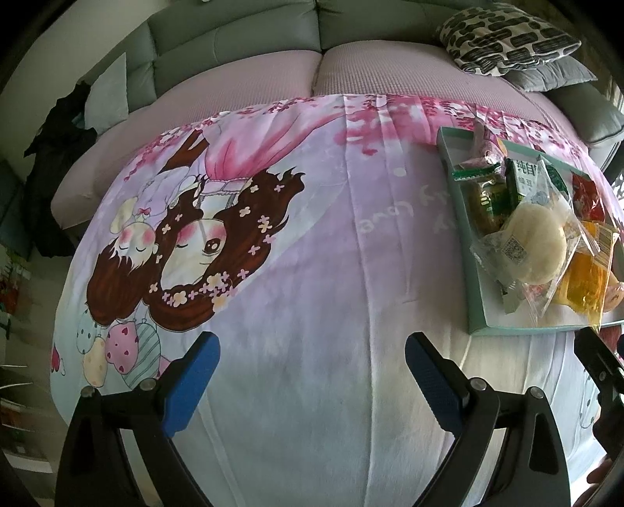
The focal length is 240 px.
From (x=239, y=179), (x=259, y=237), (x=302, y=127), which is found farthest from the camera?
(x=302, y=127)

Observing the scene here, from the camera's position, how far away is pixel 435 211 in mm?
198

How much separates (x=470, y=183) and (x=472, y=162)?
0.029m

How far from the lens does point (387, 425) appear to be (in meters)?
0.133

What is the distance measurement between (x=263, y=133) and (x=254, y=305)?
24.5 cm

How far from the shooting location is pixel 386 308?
0.560 ft

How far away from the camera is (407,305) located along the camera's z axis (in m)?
0.169

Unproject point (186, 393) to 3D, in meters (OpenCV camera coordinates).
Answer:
(-0.046, 0.046, 0.071)

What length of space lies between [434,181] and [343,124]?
0.484 ft

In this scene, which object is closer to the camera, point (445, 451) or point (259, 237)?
point (445, 451)

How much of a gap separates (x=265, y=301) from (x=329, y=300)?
52mm

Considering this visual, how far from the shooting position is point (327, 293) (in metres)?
0.185

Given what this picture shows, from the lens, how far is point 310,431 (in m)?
0.141

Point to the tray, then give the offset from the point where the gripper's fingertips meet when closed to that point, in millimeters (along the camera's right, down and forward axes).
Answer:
(477, 307), offset (117, -7, 6)

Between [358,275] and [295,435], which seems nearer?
[295,435]

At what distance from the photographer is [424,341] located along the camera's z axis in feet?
0.317

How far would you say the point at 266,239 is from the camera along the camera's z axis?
8.52 inches

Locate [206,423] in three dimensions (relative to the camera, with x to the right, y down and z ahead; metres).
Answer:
(-0.085, 0.126, 0.151)
